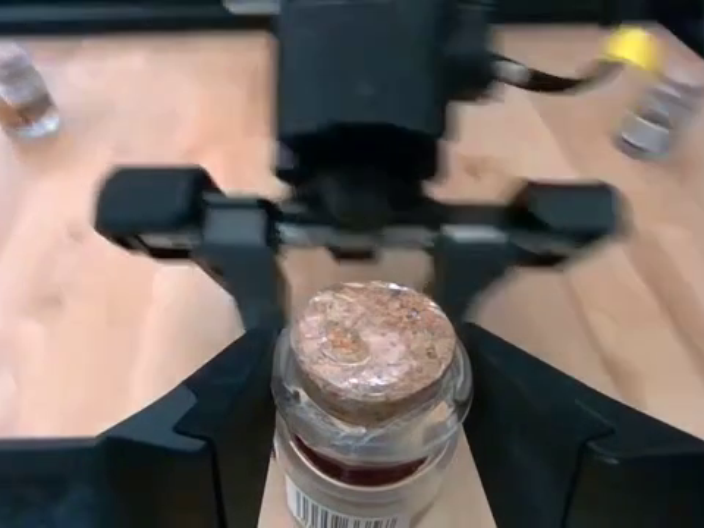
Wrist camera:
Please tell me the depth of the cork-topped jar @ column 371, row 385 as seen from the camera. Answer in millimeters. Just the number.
78
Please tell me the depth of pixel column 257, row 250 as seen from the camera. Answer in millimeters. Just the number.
158
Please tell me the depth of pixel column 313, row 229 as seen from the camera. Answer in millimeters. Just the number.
179
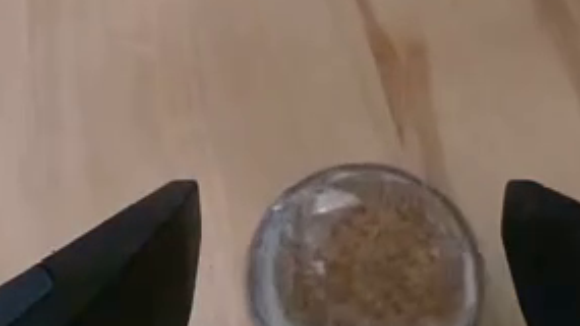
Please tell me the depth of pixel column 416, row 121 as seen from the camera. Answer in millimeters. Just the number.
170
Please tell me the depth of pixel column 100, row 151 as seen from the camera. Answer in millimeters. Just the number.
174
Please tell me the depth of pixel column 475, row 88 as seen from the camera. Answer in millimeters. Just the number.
172
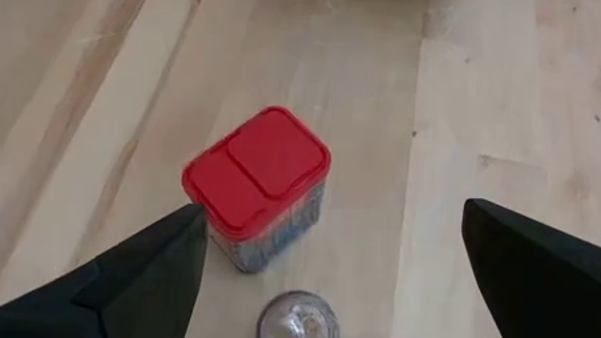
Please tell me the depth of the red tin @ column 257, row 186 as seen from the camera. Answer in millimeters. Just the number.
200
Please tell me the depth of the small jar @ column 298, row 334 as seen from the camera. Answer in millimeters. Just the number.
195
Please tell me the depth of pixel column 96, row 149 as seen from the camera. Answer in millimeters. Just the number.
294
